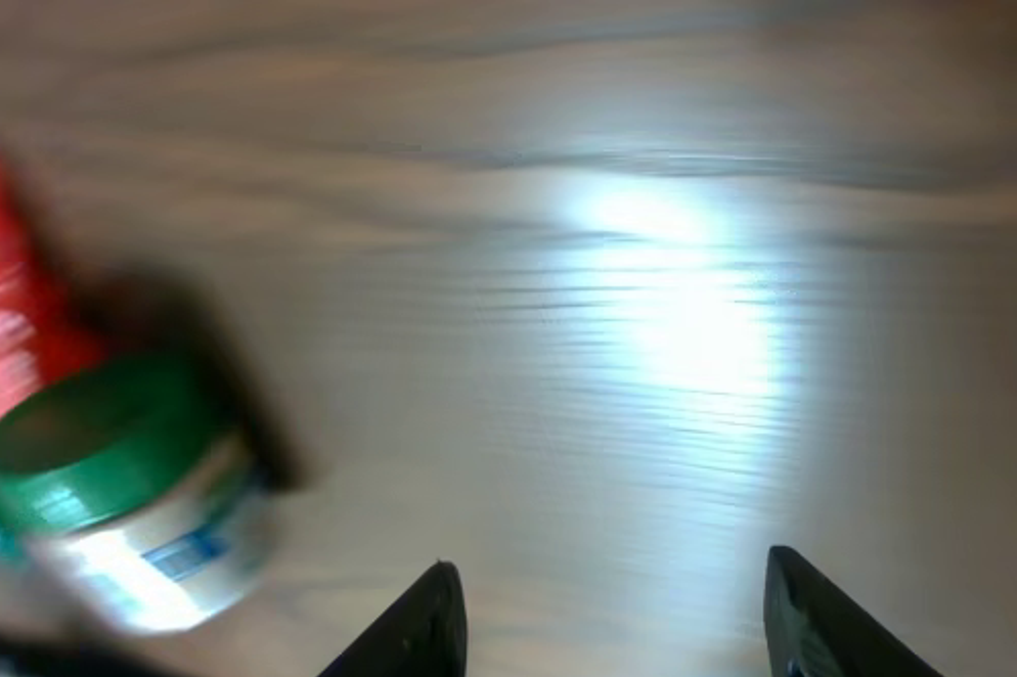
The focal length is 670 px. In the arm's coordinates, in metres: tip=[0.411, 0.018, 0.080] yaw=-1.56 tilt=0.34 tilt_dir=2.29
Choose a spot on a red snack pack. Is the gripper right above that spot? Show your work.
Red snack pack: pixel (19, 344)
Spot straight below the gripper: (696, 293)
Gap right in the image ~ -0.228 m
Gap up in the image ~ -0.048 m
Image right, in the arm's axes = (cos(yaw), sin(yaw)) = (cos(-1.56), sin(-1.56)) = (0.011, -1.000)
Image up, in the arm's axes = (-sin(yaw), cos(yaw)) = (1.000, 0.011)
Move = gap right * image right + gap up * image up = -0.228 * (0.011, -1.000) + (-0.048) * (1.000, 0.011) = (-0.051, 0.227) m
Target = tip + move = (0.411, 0.018) + (-0.051, 0.227) = (0.360, 0.245) m
Distance to move = sqrt((-0.051)**2 + 0.227**2) = 0.233 m
Lined up (within 0.02 m)? 0.233 >= 0.02, so no
